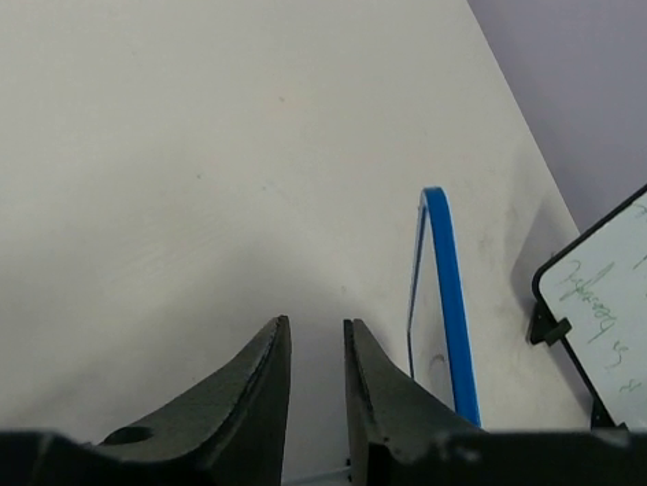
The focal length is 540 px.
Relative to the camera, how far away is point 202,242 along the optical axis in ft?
0.912

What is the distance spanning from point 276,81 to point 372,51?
0.462 feet

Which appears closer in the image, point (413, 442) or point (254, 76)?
point (413, 442)

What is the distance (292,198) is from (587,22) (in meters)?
0.531

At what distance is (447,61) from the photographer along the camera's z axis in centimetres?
58.1

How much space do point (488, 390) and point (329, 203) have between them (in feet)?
0.693

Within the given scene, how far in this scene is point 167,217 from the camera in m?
0.268

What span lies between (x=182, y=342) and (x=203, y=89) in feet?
0.482

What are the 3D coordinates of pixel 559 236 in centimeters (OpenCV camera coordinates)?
(29.7, -0.8, 66.8)

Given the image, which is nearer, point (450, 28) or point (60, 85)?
point (60, 85)

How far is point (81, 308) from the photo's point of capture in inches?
8.80

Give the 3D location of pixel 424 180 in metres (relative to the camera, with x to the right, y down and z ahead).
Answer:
(0.087, -0.053, 0.465)

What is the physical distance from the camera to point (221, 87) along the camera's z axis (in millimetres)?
324

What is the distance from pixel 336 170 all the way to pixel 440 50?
277mm

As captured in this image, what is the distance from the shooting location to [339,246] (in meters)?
0.356

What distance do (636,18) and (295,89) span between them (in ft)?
1.620

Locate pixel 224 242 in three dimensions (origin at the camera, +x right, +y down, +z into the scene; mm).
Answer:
(-52, 0, 288)

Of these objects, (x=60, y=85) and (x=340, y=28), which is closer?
(x=60, y=85)

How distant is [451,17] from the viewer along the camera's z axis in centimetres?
63.0

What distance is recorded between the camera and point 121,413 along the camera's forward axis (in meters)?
0.220

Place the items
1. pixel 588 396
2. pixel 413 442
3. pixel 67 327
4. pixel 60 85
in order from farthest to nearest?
pixel 588 396
pixel 60 85
pixel 67 327
pixel 413 442

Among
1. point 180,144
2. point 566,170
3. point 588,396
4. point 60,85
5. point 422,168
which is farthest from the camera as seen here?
point 566,170

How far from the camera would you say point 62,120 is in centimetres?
24.5
